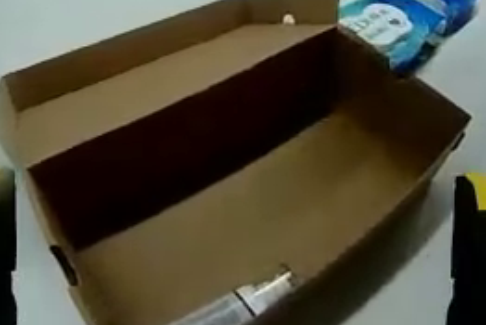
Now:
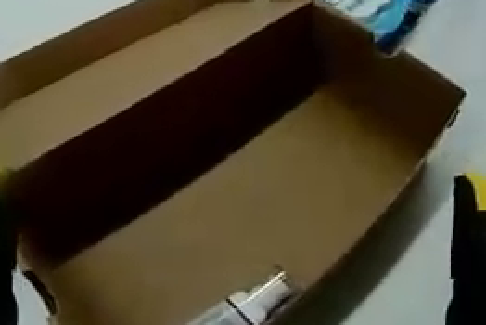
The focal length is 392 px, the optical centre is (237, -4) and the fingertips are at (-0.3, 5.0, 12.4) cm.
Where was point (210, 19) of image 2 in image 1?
[239, 38]
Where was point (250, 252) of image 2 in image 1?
[259, 252]
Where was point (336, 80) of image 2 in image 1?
[352, 100]
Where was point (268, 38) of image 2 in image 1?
[291, 57]
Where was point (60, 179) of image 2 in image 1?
[88, 171]
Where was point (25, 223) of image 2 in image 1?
[49, 210]
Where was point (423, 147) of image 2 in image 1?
[428, 164]
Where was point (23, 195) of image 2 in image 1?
[52, 183]
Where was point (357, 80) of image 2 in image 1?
[371, 102]
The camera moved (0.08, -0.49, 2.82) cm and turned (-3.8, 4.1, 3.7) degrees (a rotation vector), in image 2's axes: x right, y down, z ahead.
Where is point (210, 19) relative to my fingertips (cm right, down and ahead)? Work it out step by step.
Same point in image 1: (239, 38)
Lens distortion: small
Without the rotation = (239, 38) rotated by (3.8, -4.1, -3.7) degrees = (213, 13)
Shift in y = 13 - 19 = -6 px, too small to triangulate
Depth ≈ 38.7 cm
Right of the camera = (x - centre x) · depth / focal length = (210 - 237) · 38.7 / 392 = -2.7 cm
Down from the camera = (y - centre y) · depth / focal length = (19 - (-4)) · 38.7 / 392 = 2.3 cm
Offset = (right, down, depth) - fingertips = (-2.7, 2.3, 38.7) - (-0.3, 5.0, 12.4) = (-2.4, -2.7, 26.3) cm
If I closed now, would that point be between the fingertips? no
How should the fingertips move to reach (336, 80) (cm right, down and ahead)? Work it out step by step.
Same point in image 1: (352, 100)
Lens distortion: too large to triangulate
Depth ≈ 34.1 cm
Right of the camera ≈ 8.9 cm
Down from the camera ≈ 7.6 cm
Offset = (right, down, depth) - fingertips = (8.9, 7.6, 34.1) - (-0.3, 5.0, 12.4) = (9.2, 2.6, 21.7) cm
If I closed now, would that point be between the fingertips? no
